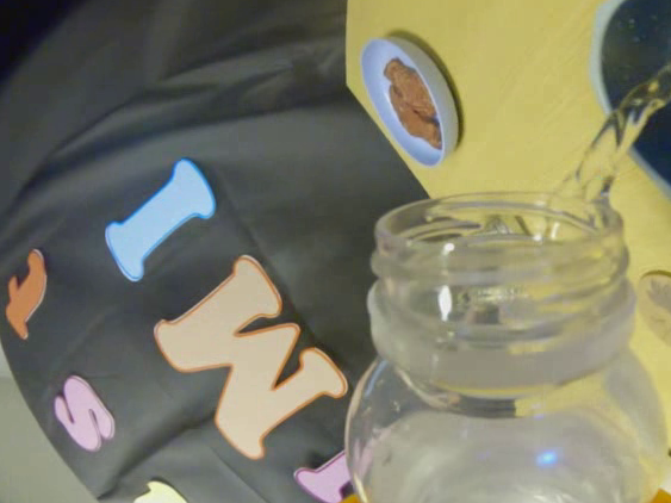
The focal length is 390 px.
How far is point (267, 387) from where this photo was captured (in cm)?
74.8

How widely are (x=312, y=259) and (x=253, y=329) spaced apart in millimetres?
197

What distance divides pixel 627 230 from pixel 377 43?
377 mm

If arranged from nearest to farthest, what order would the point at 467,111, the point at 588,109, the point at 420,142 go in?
1. the point at 588,109
2. the point at 467,111
3. the point at 420,142

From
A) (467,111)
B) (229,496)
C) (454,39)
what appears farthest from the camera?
(229,496)

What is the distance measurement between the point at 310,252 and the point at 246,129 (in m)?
0.352

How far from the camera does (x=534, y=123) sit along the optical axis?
0.983 ft

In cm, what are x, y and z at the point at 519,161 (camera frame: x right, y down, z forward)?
(17.5, -11.1, 35.8)

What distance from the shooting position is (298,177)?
2.620 ft

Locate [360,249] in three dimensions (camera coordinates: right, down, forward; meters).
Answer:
(0.049, -0.003, 0.771)

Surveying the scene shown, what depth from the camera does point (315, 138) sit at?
0.797m

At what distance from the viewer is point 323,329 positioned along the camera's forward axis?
29.80 inches

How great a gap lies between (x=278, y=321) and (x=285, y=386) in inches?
5.78

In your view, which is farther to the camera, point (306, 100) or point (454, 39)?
point (306, 100)

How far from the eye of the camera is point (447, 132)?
1.363ft

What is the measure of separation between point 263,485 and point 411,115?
84.5 centimetres

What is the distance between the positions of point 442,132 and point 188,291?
2.047 feet

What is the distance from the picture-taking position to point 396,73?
445 mm

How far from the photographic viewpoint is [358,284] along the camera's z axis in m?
0.764

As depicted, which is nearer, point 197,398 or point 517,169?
point 517,169

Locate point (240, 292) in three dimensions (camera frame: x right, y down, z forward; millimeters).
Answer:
(-200, 84, 785)

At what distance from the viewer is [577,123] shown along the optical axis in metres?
0.249

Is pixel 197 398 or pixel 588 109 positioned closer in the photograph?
pixel 588 109
